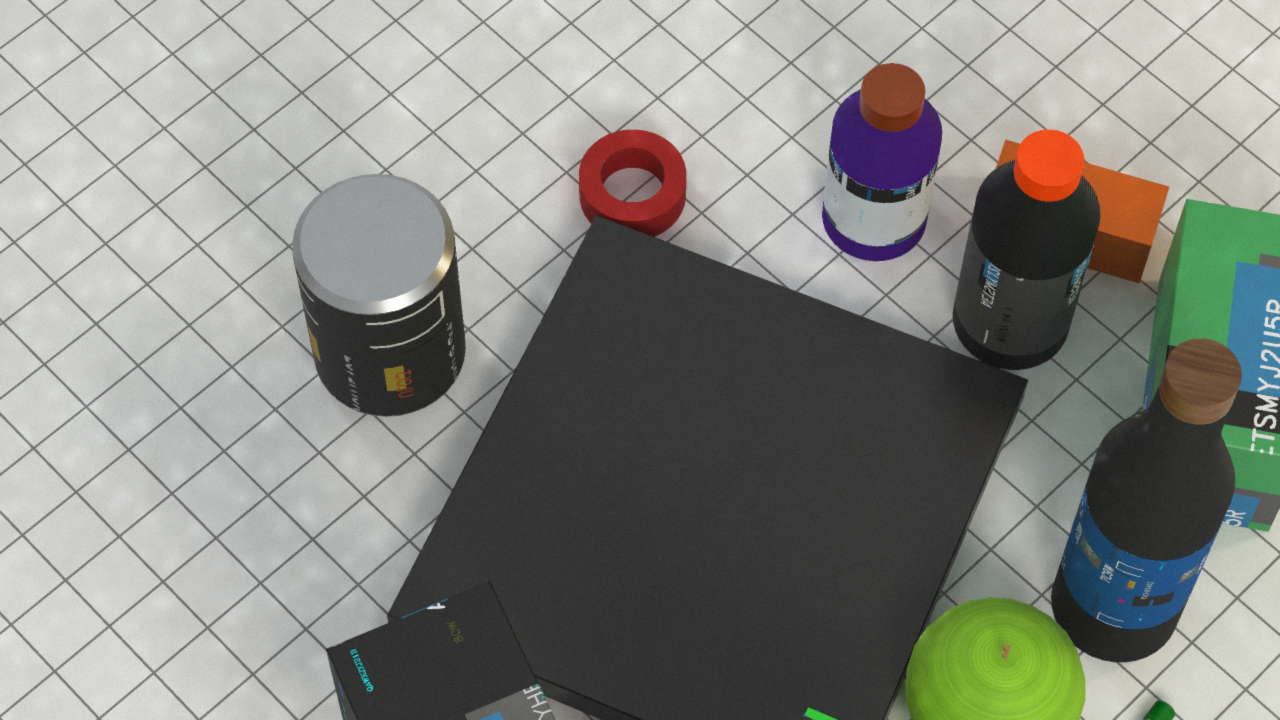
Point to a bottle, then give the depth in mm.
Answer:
[1150,511], 1187 mm

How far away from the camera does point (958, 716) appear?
48.77 inches

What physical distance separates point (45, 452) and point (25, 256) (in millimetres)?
111

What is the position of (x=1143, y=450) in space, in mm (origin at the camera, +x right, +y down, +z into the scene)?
(208, 37, 1174)

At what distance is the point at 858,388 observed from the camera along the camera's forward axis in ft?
4.463

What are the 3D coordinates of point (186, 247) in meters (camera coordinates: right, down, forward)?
(-0.226, -0.056, 1.419)

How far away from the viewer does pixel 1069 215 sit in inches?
50.69

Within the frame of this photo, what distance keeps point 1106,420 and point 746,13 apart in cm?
29.2

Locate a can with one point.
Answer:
[381, 294]

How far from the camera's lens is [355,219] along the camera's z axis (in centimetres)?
129.9

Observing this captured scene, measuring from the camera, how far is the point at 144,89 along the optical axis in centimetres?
146.4

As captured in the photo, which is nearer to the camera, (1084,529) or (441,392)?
(1084,529)

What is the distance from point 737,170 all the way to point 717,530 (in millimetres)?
211

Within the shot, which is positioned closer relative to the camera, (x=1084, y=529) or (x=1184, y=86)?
(x=1084, y=529)

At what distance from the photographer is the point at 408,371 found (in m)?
1.335

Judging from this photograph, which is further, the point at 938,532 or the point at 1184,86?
the point at 1184,86

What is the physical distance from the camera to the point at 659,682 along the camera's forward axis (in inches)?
50.75

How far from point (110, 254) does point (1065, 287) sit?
0.471 m

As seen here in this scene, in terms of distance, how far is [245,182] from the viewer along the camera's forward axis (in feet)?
4.716
